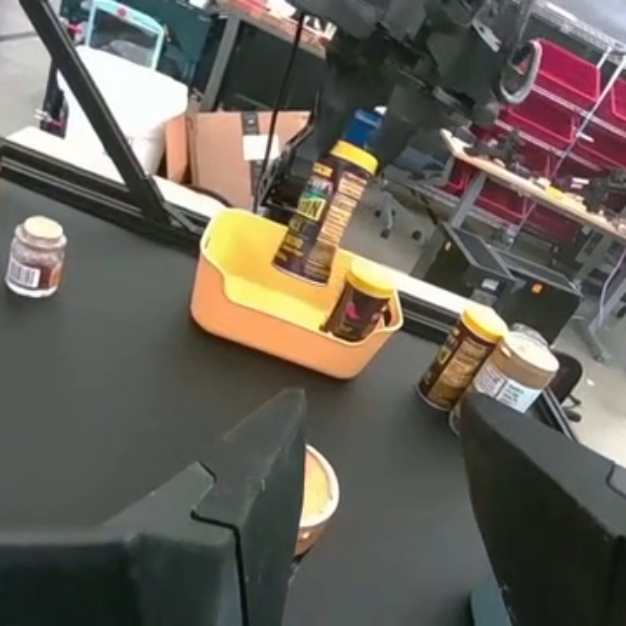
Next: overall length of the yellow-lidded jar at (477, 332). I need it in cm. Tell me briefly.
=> The true length of the yellow-lidded jar at (477, 332), not its pixel size, is 11.8 cm.
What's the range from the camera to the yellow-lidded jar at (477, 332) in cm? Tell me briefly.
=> The estimated depth of the yellow-lidded jar at (477, 332) from the camera is 55.5 cm.
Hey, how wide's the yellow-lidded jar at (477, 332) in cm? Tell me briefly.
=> In reality, the yellow-lidded jar at (477, 332) is 4.1 cm wide.
